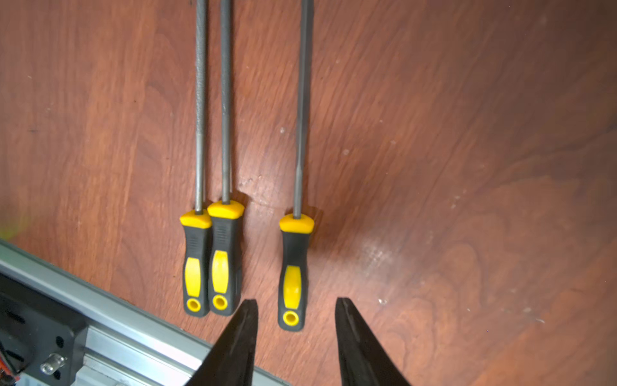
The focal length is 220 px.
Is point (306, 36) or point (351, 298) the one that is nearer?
point (306, 36)

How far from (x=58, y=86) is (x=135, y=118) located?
0.137ft

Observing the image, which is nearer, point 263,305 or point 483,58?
point 483,58

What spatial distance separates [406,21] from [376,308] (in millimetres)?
132

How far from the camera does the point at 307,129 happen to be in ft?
0.333

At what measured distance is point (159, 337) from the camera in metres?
0.150

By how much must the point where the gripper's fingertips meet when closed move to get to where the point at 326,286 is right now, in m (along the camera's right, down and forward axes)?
(0.014, 0.000, 0.028)

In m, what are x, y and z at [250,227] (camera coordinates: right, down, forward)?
(-0.028, 0.019, 0.119)

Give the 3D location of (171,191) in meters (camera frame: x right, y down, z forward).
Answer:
(-0.071, 0.000, 0.118)

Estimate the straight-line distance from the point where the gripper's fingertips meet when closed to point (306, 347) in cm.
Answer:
5.9

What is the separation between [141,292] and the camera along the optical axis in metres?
0.140

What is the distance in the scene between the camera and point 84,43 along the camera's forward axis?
0.336 feet

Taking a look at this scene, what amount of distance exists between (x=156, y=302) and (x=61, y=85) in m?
0.125

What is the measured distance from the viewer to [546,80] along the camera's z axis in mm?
88

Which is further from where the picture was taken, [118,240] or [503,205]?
[118,240]

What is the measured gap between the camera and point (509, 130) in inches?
3.69

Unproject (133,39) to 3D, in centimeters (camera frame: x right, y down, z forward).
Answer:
(-7.7, -6.5, 10.0)

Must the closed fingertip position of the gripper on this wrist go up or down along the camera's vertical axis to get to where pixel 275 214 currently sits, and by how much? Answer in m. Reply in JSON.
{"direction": "up", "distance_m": 0.039}

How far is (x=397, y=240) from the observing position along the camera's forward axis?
112 mm

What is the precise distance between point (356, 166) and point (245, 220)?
0.064 metres

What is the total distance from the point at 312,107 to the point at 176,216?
0.093m

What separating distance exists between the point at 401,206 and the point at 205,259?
0.348 feet

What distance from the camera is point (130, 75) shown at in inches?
4.10

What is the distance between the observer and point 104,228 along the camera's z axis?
13.0 centimetres

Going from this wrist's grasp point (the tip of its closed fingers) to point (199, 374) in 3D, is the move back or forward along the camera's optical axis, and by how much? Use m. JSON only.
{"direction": "back", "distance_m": 0.037}
